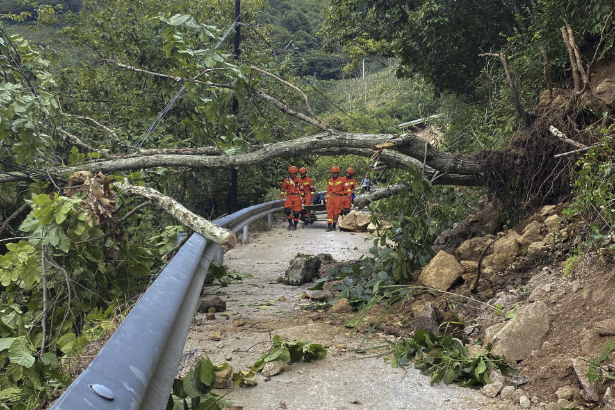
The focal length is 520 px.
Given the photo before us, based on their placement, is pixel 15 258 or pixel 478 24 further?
pixel 478 24

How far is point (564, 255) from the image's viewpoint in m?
4.42

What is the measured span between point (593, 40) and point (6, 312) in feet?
29.0

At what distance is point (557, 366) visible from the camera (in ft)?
9.56

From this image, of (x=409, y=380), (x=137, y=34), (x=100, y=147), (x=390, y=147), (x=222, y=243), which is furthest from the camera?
(x=137, y=34)

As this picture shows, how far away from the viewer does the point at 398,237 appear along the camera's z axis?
571 cm

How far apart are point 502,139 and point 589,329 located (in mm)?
5026

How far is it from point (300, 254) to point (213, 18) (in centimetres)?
1027

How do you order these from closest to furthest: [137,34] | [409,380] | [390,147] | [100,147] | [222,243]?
[409,380] → [222,243] → [390,147] → [100,147] → [137,34]

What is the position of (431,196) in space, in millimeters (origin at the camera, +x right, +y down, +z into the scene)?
(1309, -91, 5512)

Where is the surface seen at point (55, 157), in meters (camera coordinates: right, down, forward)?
(-3.30, -0.62, 6.83)

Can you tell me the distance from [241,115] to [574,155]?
11259mm

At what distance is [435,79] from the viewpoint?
50.8 ft

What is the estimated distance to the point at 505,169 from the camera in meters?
6.48

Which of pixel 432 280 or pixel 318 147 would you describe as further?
pixel 318 147

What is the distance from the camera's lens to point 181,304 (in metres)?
2.31

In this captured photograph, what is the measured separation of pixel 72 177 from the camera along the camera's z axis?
4922mm

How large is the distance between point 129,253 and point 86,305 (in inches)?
24.0

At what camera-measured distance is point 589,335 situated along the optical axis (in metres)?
3.00

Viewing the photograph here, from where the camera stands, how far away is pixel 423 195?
5828 millimetres

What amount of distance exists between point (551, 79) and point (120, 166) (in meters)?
7.09

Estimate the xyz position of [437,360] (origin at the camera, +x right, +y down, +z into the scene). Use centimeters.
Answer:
(83, 100, 335)

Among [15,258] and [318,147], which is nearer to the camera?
[15,258]
